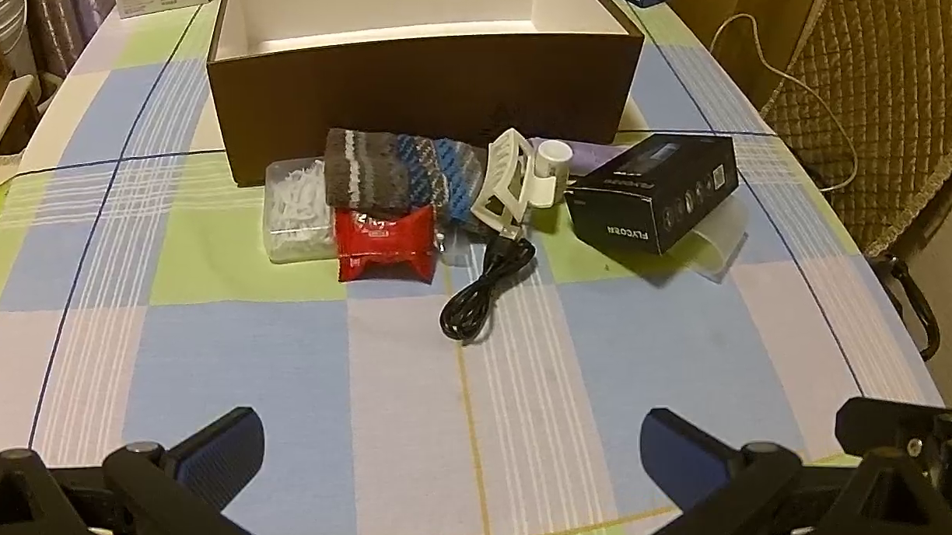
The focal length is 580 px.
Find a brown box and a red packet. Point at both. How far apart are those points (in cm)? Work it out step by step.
Brown box: at (397, 61), depth ≈ 39.9 cm
Red packet: at (367, 240), depth ≈ 38.5 cm
Difference in the image plane ≈ 13.2 cm
Depth difference = 39.9 − 38.5 = 1.4 cm
Total distance = √(difference in the image plane² + depth difference²) = √(13.2² + 1.4²) = 13.3 cm
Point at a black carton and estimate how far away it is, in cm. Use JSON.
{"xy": [639, 201], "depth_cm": 36.5}
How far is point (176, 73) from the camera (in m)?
0.558
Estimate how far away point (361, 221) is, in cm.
38.8
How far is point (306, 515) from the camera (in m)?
0.290
